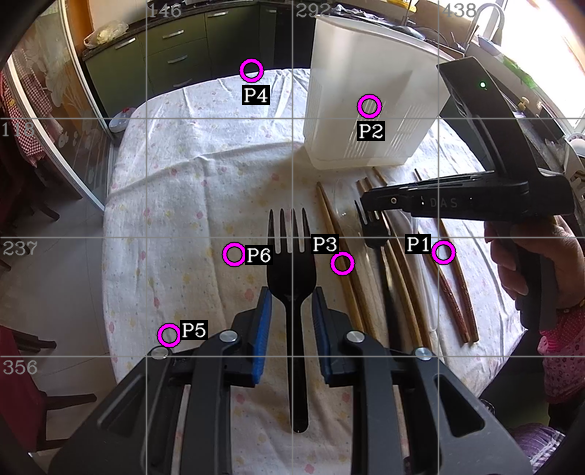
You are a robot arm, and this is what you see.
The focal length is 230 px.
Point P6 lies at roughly nineteen centimetres from the camera.
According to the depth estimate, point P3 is nineteen centimetres from the camera.
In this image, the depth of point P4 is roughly one hundred forty-five centimetres.
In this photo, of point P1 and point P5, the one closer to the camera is point P5.
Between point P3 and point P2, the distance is fourteen centimetres.
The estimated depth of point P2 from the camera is sixteen centimetres.
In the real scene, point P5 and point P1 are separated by twenty-eight centimetres, point to point.
